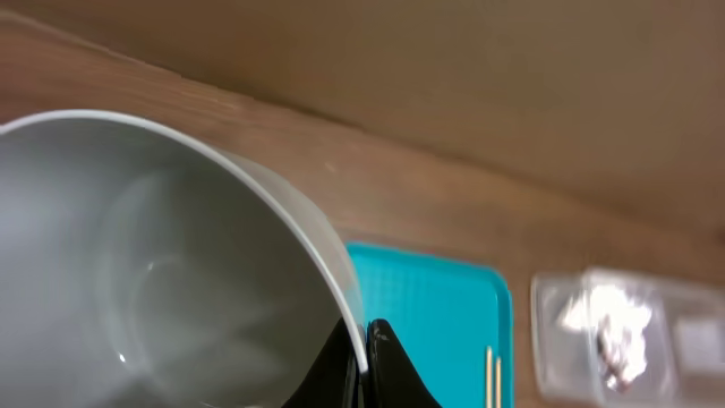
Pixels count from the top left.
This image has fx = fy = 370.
What's the spatial distance between the point at (450, 222) and the point at (526, 28) in inches? No need to be exact. Just the number.
Answer:
12
closest to cam between the point at (556, 86) and the point at (393, 103)?
Answer:
point at (556, 86)
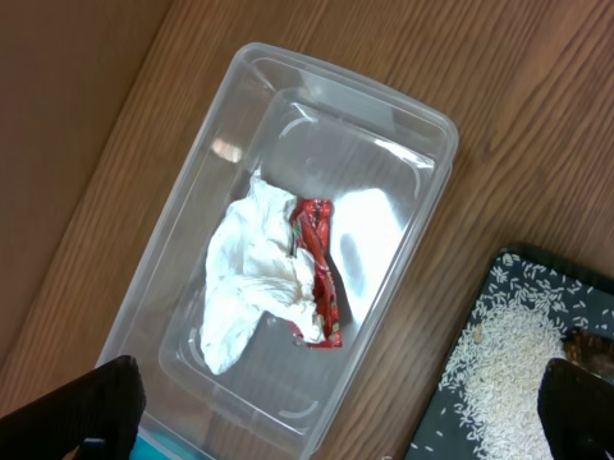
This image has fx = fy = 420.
What's the spatial distance between the point at (125, 168) and the brown scrap at (592, 352) in inches? No need to be exact. Just the number.
Answer:
19
closest to cam between the point at (74, 371) and the brown scrap at (592, 352)?
Answer:
brown scrap at (592, 352)
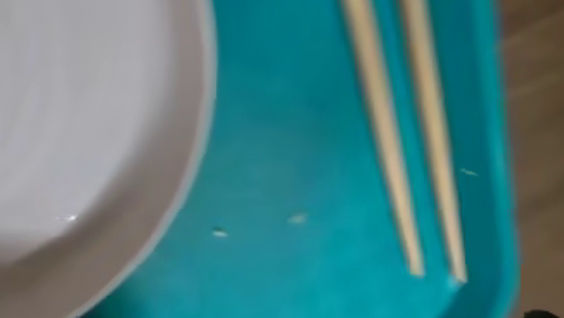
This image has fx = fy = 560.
What's the spatial distance between the chopsticks at (367, 47) and the point at (198, 261) in inches? No need to be exact. Just the number.
Answer:
4
closest to cam between the point at (4, 92) and the point at (436, 232)?
Answer:
point at (4, 92)
